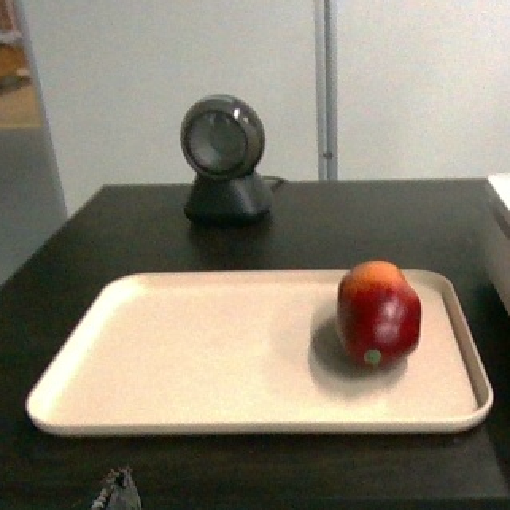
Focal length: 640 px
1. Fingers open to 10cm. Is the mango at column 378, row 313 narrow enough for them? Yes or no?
Yes
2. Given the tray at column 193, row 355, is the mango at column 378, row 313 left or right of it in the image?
Right
